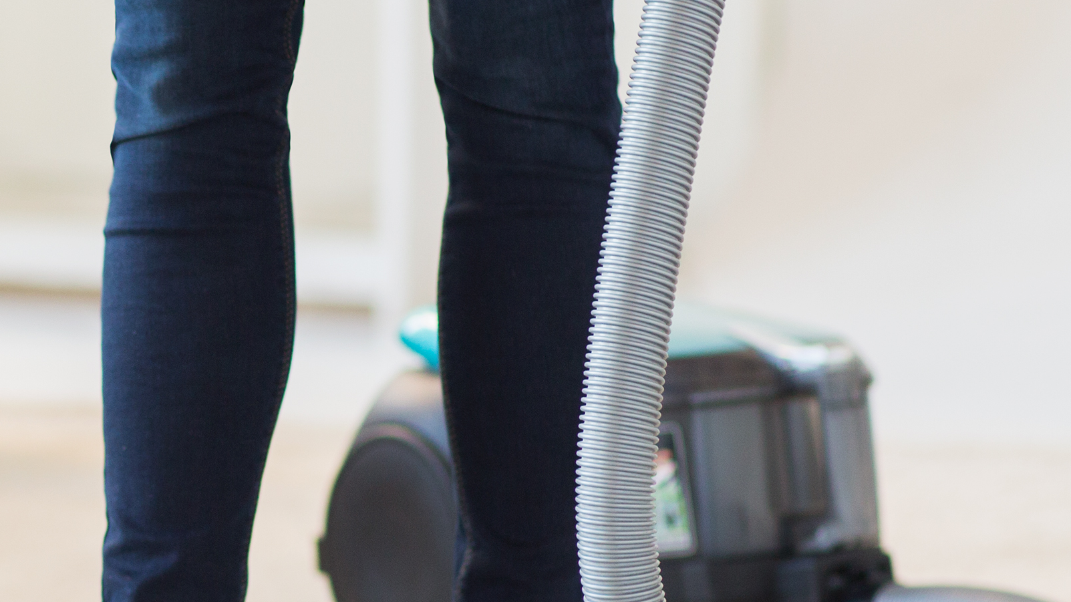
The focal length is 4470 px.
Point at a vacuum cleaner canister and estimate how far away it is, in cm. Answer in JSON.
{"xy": [713, 505], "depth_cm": 329.6}
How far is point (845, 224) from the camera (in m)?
4.966
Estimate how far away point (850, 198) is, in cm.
498.5
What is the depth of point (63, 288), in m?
5.607
